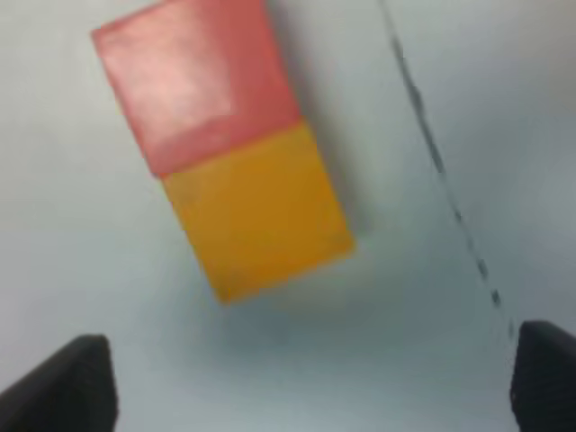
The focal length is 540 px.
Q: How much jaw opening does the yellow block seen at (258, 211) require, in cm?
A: about 4 centimeters
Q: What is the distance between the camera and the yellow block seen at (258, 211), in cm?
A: about 13 centimeters
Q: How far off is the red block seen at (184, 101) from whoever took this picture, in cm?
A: about 13 centimeters
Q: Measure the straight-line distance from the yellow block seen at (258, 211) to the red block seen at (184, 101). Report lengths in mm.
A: about 31 millimeters
